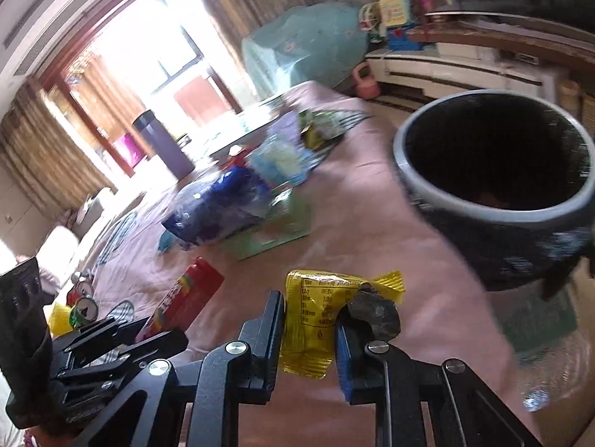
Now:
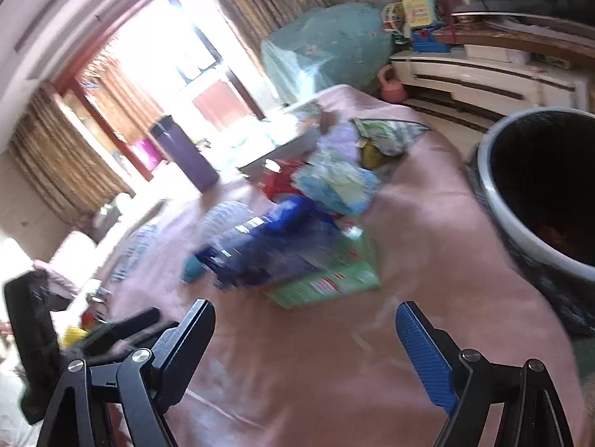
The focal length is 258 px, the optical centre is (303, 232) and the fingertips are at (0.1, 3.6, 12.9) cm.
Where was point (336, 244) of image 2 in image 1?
[268, 201]
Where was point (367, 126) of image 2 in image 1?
[317, 116]
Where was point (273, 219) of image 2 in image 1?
[218, 184]
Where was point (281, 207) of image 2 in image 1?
[226, 174]
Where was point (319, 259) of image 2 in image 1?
[256, 213]
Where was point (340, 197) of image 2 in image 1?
[282, 171]
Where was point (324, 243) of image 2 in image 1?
[258, 200]
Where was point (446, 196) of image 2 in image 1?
[367, 166]
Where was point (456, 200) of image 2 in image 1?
[374, 169]
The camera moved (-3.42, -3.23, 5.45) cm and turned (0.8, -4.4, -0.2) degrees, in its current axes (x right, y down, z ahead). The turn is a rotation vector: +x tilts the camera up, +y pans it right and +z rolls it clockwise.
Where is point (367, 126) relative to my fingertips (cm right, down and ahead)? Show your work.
Match in image 1: (317, 116)
Lens distortion: too large to triangulate
Depth ≈ 31.3 cm
Right of the camera ≈ 8.4 cm
Down from the camera ≈ -14.0 cm
From the fingertips = (right, down, depth) - fingertips = (8.4, -14.0, 31.3) - (0.1, 3.6, 12.9) = (8.3, -17.6, 18.4) cm
Between the fingers? no
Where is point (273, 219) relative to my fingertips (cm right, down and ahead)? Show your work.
Match in image 1: (218, 184)
Lens distortion: too large to triangulate
Depth ≈ 15.8 cm
Right of the camera = (x - centre x) × depth / focal length = (273 - 303) × 15.8 / 258 = -1.8 cm
Down from the camera = (y - centre y) × depth / focal length = (219 - 232) × 15.8 / 258 = -0.8 cm
From the fingertips = (right, down, depth) - fingertips = (-1.8, -0.8, 15.8) - (0.1, 3.6, 12.9) = (-1.9, -4.4, 2.9) cm
Between the fingers? no
